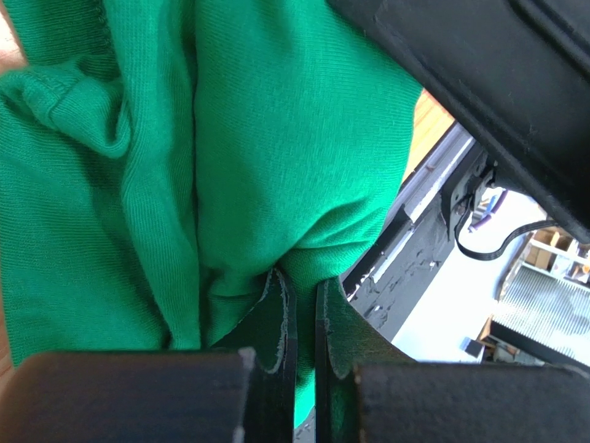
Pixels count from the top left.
| the surface at [234, 138] distance to camera | 11cm |
| more distant: the surface at [517, 311] or the surface at [117, 198] | the surface at [517, 311] |
| farther item, the surface at [514, 200] vs the surface at [192, 107] | the surface at [514, 200] |
| the surface at [578, 344] distance to camera | 311cm |
| depth at the surface at [514, 43] | 8cm |
